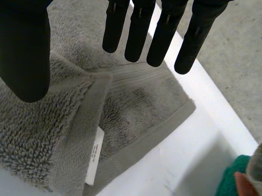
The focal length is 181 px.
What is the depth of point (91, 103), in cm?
12.7
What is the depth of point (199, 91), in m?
0.36
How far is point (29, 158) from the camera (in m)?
0.09
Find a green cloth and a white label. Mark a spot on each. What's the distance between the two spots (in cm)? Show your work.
Green cloth: pixel (230, 187), depth ~ 21.7 cm
White label: pixel (94, 161), depth ~ 14.1 cm
Difference across the image ~ 16.8 cm
Depth difference = 21.7 - 14.1 = 7.6 cm
Distance = sqrt(difference across the image**2 + depth difference**2) = sqrt(16.8**2 + 7.6**2) = 18.4 cm
